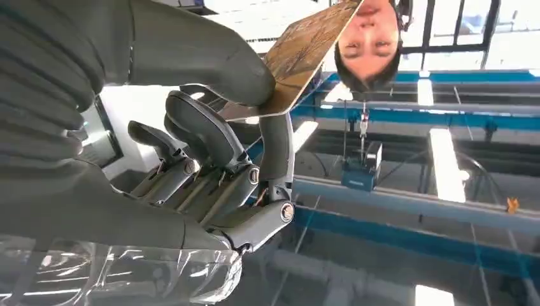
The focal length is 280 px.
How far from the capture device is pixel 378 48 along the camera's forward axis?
645 millimetres

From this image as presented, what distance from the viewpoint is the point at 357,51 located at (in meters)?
0.659

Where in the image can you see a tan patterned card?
(305, 51)
